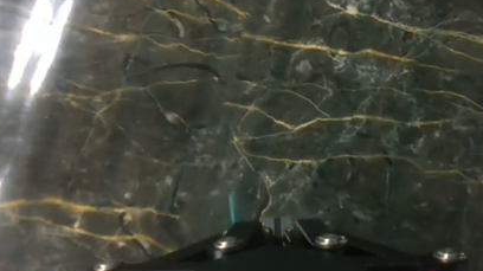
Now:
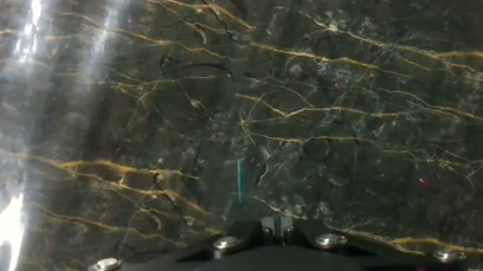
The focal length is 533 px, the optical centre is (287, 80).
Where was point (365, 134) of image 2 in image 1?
[399, 150]
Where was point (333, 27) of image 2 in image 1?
[352, 9]
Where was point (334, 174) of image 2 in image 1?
[359, 205]
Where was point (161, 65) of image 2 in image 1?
[124, 68]
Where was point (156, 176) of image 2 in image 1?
[123, 217]
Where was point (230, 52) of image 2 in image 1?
[216, 48]
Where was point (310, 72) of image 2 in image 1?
[324, 71]
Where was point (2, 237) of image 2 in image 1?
out of view
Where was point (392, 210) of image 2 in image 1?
[438, 249]
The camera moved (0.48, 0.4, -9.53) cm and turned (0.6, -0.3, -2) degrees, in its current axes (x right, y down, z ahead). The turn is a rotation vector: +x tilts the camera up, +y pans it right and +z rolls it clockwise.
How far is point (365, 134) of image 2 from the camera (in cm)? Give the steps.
In image 1: (399, 150)
Lens distortion: small
Without the rotation = (399, 150) rotated by (-0.6, 0.3, 2) degrees = (399, 160)
Shift in x = 399 - 365 = 34 px
Pixels from centre = 399 - 287 = 112 px
Depth = (focal length · move right - pixels from centre · move ahead) / shift = (533 · 0.48 - 112 · (-9.53)) / 34 = (255.84 - (-1067.36)) / 34 = 1323.2 / 34 = 38.9 cm
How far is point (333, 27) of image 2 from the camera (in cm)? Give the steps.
In image 1: (352, 9)
Lens distortion: small
Without the rotation = (352, 9) rotated by (-0.6, 0.3, 2) degrees = (357, 17)
Shift in x = 357 - 333 = 24 px
Pixels from centre = 357 - 287 = 70 px
Depth = (focal length · move right - pixels from centre · move ahead) / shift = (533 · 0.48 - 70 · (-9.53)) / 24 = (255.84 - (-667.1)) / 24 = 922.94 / 24 = 38.5 cm
